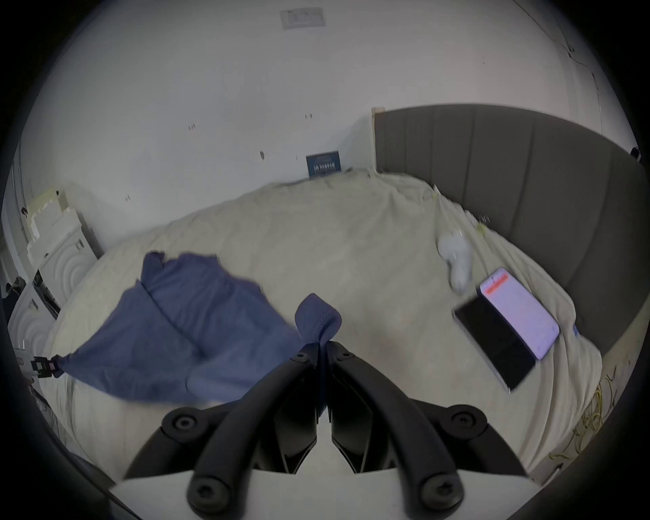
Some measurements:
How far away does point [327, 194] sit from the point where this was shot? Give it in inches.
25.3 in.
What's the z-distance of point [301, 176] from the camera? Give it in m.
1.002 m.
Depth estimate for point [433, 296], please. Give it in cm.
26.6 cm.
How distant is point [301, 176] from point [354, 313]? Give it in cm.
92.7 cm.
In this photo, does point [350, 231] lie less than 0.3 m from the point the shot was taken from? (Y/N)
N.
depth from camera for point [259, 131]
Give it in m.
0.814 m.
